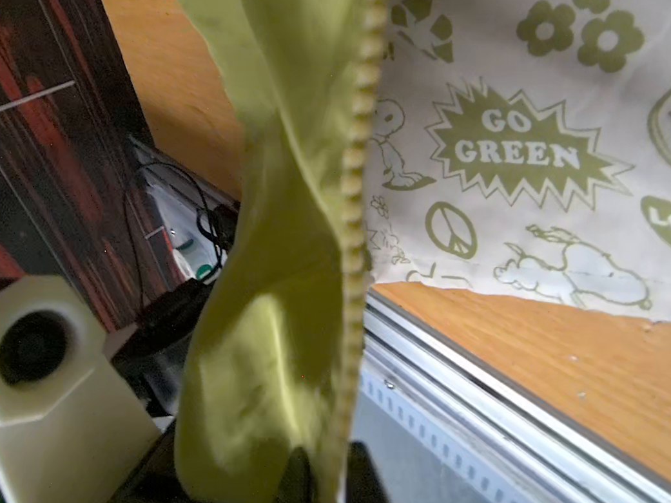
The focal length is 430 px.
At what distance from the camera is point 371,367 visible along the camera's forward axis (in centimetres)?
37.2

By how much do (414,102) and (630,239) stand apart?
0.336ft

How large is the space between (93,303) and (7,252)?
0.140 meters

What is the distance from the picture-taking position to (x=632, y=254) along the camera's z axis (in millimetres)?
166

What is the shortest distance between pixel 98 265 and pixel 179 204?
0.560 feet

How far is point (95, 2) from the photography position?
473 mm

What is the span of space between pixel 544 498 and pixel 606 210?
203 millimetres

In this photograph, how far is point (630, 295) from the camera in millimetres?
175

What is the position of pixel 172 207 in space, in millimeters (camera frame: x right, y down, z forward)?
(-219, -56, 571)

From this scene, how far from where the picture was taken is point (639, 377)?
19.5 centimetres

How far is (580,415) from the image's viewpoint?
234 millimetres

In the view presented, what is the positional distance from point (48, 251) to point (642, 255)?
2.037 feet

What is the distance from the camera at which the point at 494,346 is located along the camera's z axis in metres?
0.254

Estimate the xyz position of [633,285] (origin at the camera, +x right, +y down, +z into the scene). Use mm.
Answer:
(115, 12, 172)

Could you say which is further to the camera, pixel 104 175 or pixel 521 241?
pixel 104 175

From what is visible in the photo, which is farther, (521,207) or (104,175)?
(104,175)

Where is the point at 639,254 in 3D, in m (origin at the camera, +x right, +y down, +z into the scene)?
(0.112, 0.000, 0.164)

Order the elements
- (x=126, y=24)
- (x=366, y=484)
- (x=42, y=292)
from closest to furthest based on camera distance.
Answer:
1. (x=366, y=484)
2. (x=42, y=292)
3. (x=126, y=24)

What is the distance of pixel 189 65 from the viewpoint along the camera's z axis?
1.134ft

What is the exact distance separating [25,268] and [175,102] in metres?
0.315

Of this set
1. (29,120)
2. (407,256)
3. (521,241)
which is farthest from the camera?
(29,120)

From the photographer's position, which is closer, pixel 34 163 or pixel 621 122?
pixel 621 122

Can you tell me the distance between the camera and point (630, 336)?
0.187m
